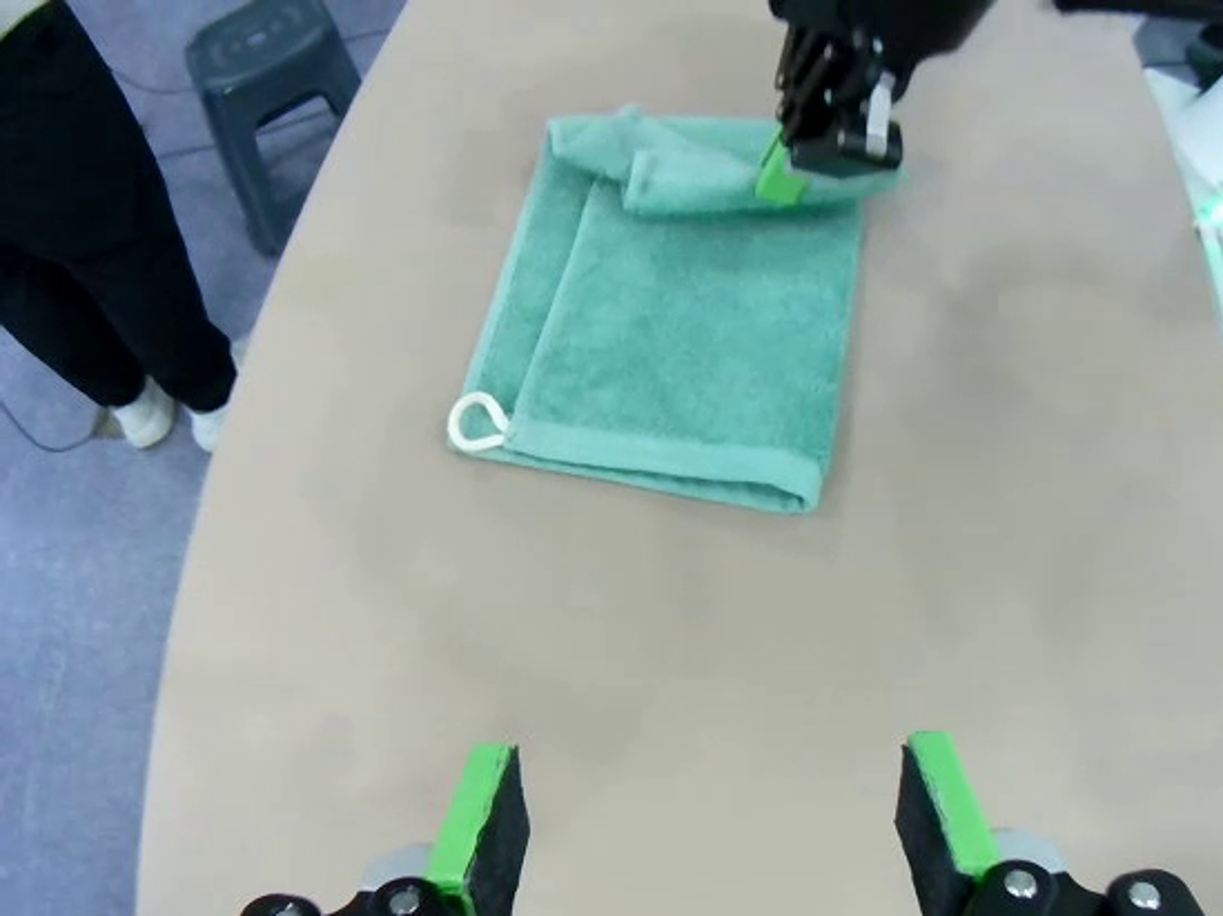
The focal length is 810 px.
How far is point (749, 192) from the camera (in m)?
0.42
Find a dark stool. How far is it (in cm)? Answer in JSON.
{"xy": [270, 56], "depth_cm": 103.4}
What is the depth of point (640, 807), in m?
0.35
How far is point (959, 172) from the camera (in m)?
0.47
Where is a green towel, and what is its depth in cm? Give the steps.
Position in the image: (660, 351)
Edge pixels: (503, 266), (844, 332)
Size in pixels = √((844 - 503)² + (332 - 266)²) = 347 px
Actual size ≈ 18.9 cm
Distance = focal length · actual size / size in pixels = 810 · 18.9 / 347 = 44.1 cm
